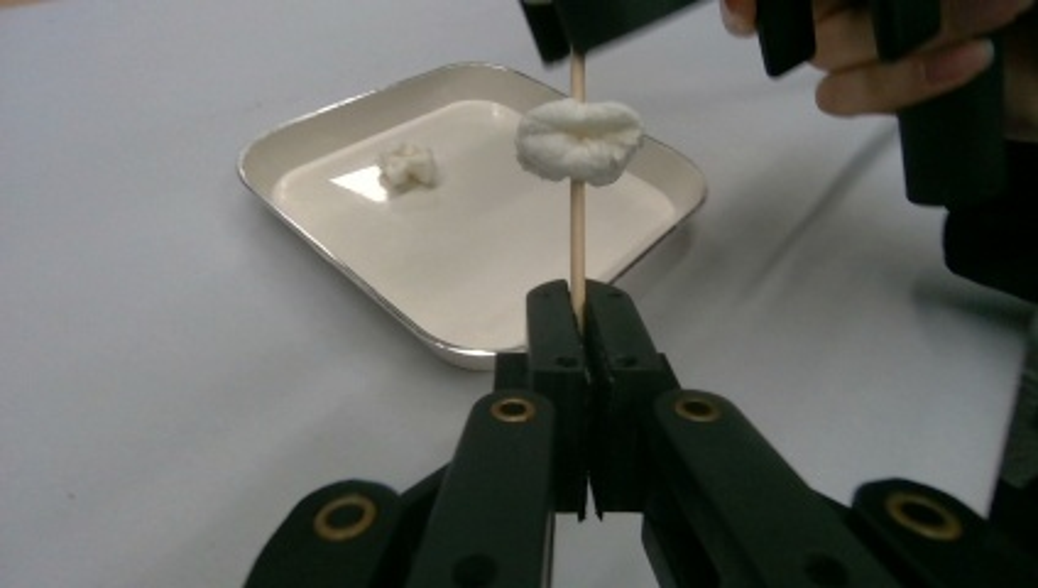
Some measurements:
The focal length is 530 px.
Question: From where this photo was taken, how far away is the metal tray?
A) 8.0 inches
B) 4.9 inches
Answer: A) 8.0 inches

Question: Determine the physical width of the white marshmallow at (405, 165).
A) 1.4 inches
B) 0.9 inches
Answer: B) 0.9 inches

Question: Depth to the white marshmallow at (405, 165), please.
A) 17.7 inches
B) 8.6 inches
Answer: B) 8.6 inches

